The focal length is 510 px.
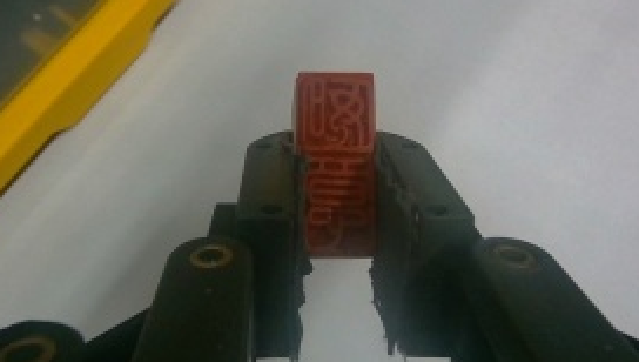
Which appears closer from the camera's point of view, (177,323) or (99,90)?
(177,323)

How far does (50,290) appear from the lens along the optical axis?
0.626 ft

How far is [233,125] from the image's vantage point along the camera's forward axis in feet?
0.691

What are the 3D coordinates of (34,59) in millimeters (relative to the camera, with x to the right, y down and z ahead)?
(-107, -45, 181)

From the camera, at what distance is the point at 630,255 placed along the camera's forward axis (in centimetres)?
20.0

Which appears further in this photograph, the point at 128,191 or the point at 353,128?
the point at 128,191

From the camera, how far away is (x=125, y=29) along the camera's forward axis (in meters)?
0.197

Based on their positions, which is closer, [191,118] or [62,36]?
[62,36]

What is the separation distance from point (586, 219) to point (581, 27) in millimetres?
86

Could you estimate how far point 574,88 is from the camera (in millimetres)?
218

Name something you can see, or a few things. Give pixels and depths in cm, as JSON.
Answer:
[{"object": "small red block", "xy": [334, 165], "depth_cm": 10.8}]

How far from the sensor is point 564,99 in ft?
0.711

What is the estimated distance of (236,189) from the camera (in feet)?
0.667

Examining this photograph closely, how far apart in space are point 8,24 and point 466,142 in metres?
0.175

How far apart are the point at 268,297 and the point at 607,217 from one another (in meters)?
0.171

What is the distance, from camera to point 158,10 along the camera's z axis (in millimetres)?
210

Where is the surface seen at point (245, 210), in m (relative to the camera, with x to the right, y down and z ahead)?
(-0.012, 0.005, 0.080)

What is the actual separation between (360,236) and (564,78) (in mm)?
156
